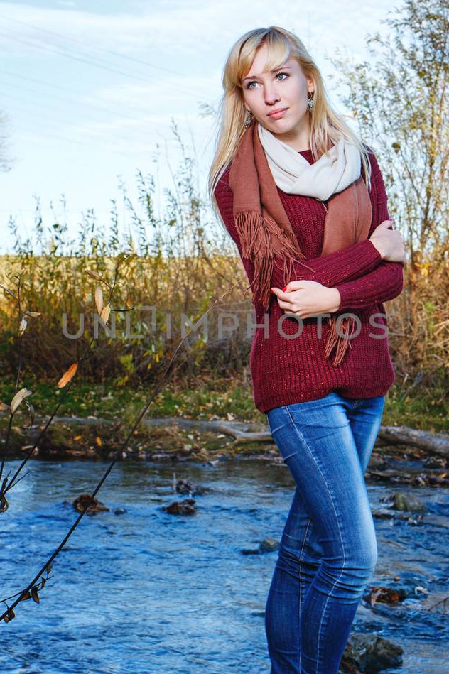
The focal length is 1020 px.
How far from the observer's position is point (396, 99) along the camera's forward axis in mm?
11613

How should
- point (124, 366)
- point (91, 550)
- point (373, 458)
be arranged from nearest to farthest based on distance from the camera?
point (91, 550) < point (373, 458) < point (124, 366)

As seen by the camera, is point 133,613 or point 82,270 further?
point 82,270

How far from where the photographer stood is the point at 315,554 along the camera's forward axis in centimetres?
272

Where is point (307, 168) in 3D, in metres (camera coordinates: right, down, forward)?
(0.22, -0.44, 2.68)

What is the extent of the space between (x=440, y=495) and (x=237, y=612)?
3.19 metres

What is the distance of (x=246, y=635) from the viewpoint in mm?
4653

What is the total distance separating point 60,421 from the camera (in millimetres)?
9299

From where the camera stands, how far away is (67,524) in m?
6.56

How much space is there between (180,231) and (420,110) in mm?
3041

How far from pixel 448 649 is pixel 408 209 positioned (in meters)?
7.26

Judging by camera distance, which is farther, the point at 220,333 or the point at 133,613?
the point at 220,333

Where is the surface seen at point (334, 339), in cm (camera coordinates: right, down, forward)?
(28, 1, 261)

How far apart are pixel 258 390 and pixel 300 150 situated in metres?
0.68

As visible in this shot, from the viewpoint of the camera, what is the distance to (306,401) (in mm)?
2595

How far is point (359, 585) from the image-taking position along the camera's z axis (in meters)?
2.62

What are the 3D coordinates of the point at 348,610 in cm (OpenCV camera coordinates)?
(32, 70, 262)

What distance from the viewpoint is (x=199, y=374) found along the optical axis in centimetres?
1169

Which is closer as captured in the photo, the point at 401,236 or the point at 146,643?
the point at 401,236

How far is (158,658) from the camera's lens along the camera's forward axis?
437 cm

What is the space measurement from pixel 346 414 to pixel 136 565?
10.8ft

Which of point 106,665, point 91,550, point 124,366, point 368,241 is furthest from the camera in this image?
point 124,366

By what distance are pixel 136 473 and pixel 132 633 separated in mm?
3684
